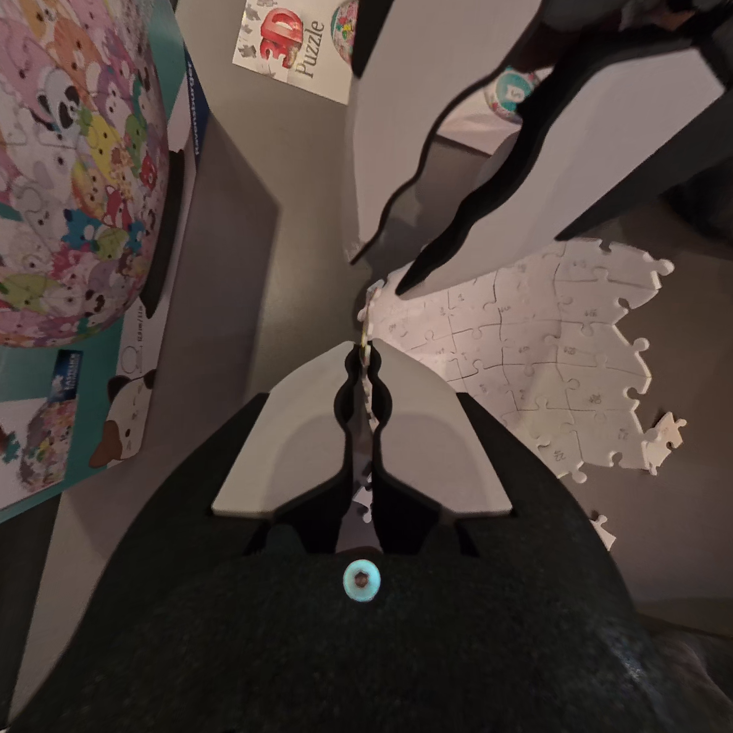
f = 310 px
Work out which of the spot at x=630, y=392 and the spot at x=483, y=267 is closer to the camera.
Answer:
spot at x=483, y=267
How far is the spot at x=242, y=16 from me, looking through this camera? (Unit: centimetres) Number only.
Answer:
17.3
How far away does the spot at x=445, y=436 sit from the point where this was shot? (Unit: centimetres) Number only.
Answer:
8.0
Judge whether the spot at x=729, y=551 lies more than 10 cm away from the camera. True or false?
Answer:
true
